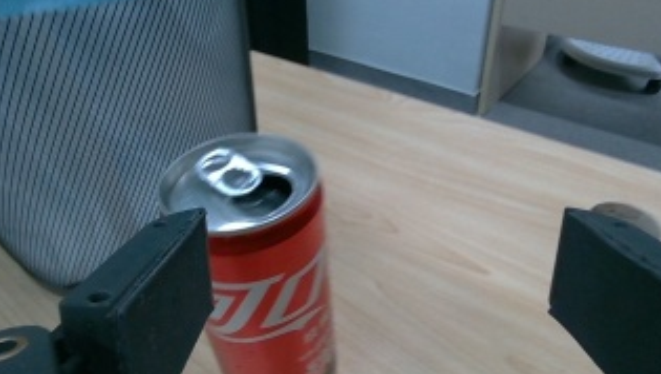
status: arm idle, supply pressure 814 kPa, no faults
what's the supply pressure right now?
the supply pressure is 814 kPa.
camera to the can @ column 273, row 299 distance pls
Around 6.3 inches.
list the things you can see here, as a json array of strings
["open red soda can", "dark mesh container", "light wood table", "two black gripper fingers", "small round-topped object partly hidden on the right"]
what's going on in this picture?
an open red soda can stands on a light wooden table beside a dark mesh container, with two black gripper fingers in the foreground.
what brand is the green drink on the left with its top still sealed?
the drink is actually red and already open, and it looks like a coca-cola.
